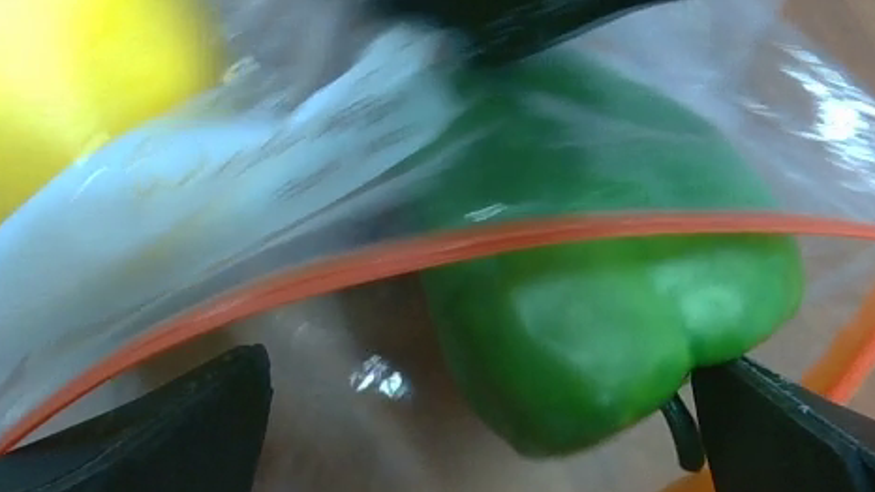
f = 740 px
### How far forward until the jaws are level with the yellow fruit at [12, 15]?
Approx. 0.9 in

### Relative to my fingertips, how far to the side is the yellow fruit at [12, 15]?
Left by 2.9 in

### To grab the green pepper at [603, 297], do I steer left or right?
Right

